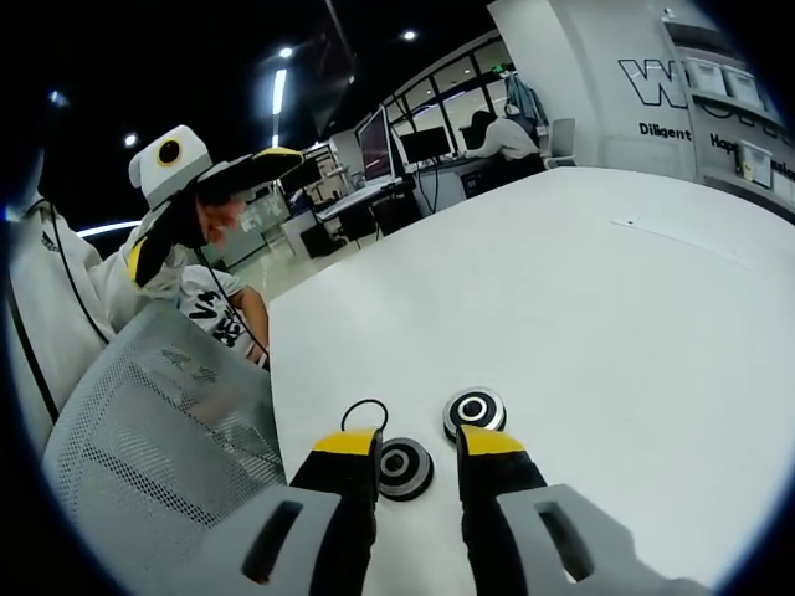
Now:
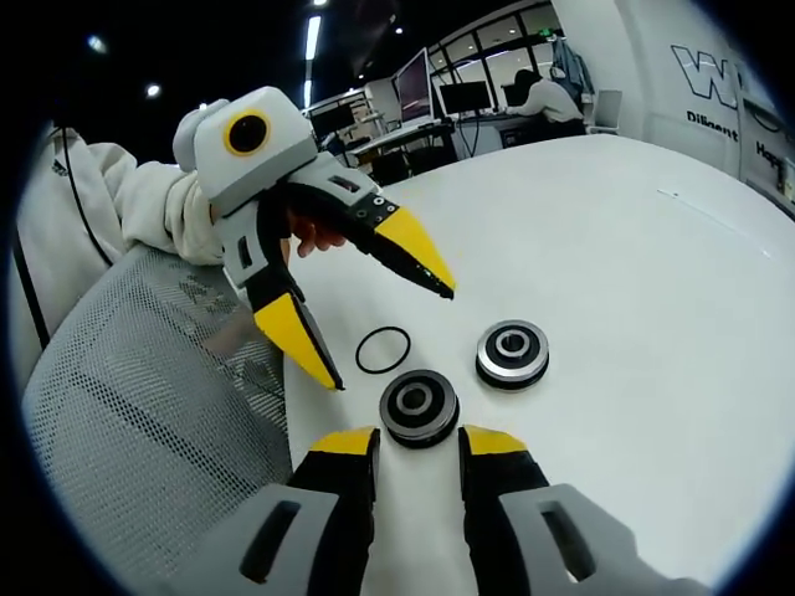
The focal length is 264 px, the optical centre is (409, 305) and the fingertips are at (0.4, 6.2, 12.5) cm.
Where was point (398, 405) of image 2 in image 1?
[381, 468]
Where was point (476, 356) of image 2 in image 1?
[443, 423]
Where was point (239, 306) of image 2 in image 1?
[221, 375]
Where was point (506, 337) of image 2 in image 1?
[466, 404]
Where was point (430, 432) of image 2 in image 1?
[409, 488]
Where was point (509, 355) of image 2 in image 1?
[470, 420]
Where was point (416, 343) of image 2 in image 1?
[392, 412]
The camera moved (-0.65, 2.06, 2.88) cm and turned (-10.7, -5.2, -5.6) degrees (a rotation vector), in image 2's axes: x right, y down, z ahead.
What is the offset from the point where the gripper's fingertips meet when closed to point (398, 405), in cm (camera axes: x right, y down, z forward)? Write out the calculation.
Same point in image 1: (381, 468)
Lens distortion: too large to triangulate
Estimated depth ≈ 13.1 cm
Right of the camera ≈ -0.6 cm
Down from the camera ≈ 5.2 cm
Offset = (right, down, depth) - fingertips = (-0.6, 5.2, 13.1) - (0.4, 6.2, 12.5) = (-1.0, -1.0, 0.6) cm
Between the fingers? maybe
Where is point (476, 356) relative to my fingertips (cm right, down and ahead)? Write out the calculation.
Same point in image 1: (443, 423)
Lens distortion: small
Corrected for the turn = (443, 423) rotated by (10.7, 5.2, 5.6) degrees = (456, 373)
Shift in x = 456 - 476 = -20 px
Pixels from centre = 456 - 409 = 47 px
Depth = (focal length · move right - pixels from centre · move ahead) / shift = (264 · (-0.65) - 47 · 2.88) / (-20) = (-171.6 - 135.36) / (-20) = -306.96 / (-20) = 15.3 cm
Right of the camera ≈ 4.0 cm
Down from the camera ≈ 3.1 cm
Offset = (right, down, depth) - fingertips = (4.0, 3.1, 15.3) - (0.4, 6.2, 12.5) = (3.6, -3.1, 2.8) cm
Between the fingers? no
